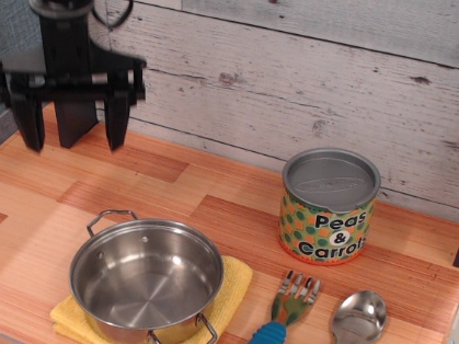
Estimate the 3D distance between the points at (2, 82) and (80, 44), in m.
0.064
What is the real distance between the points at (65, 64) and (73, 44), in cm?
1.6
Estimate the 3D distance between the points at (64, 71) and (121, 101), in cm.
4.2
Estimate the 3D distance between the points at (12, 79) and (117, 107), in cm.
7.2
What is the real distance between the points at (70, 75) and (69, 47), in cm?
1.9
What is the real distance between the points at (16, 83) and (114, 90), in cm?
6.5
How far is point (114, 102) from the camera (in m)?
0.454
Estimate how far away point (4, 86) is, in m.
0.449
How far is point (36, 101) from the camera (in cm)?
45.4
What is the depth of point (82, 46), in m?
0.424
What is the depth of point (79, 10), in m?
0.403
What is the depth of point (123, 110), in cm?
46.0
